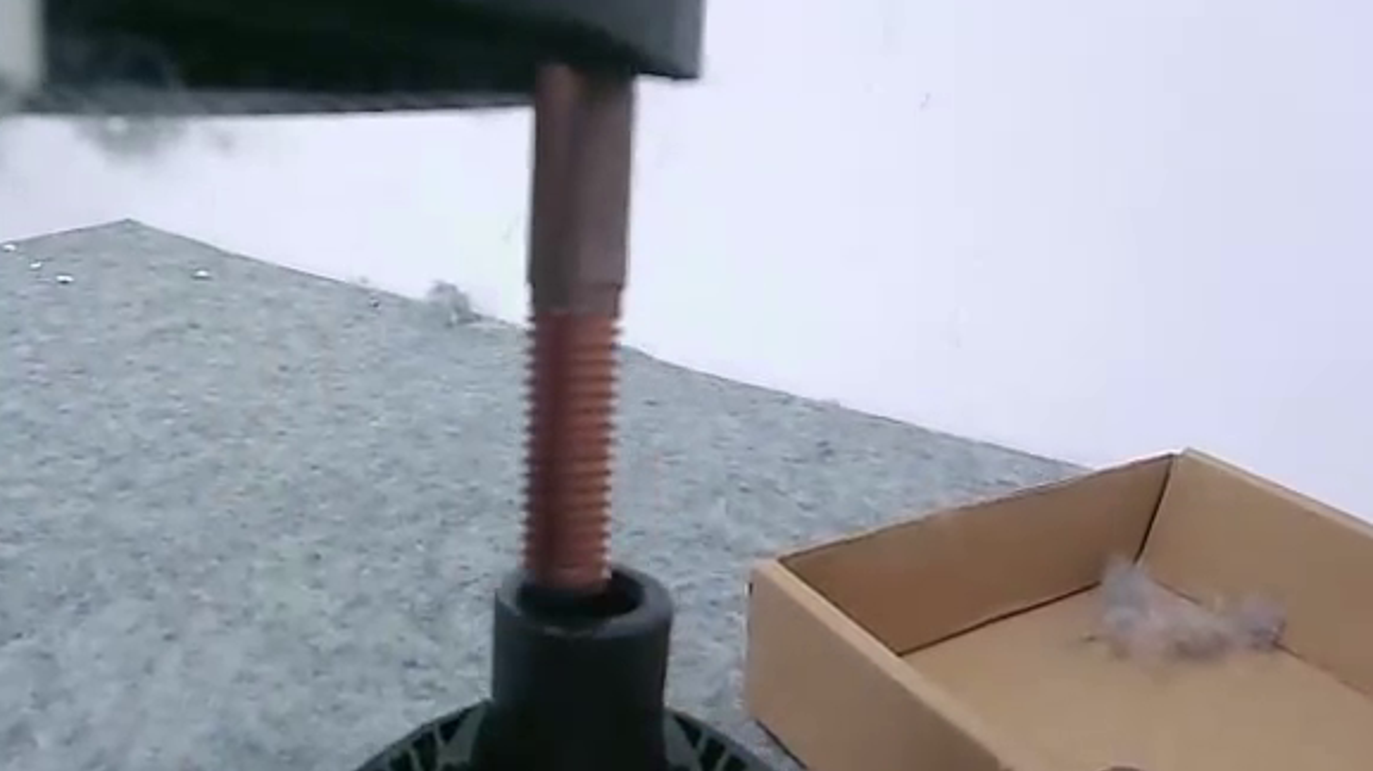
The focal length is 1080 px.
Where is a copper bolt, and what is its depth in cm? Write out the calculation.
Position in the image: (581, 143)
Edges: (565, 588), (586, 75)
Span in pixels = sqrt((586 - 565)**2 + (588 - 75)**2) = 513 px
Real span ~ 5.1 cm
Depth = focal length * real span / span in pixels = 1080 * 5.1 / 513 = 10.7 cm
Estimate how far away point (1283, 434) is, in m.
0.407
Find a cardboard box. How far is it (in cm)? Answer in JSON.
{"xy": [905, 703], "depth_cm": 22.1}
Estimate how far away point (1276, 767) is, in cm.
26.6
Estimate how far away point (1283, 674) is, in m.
0.300
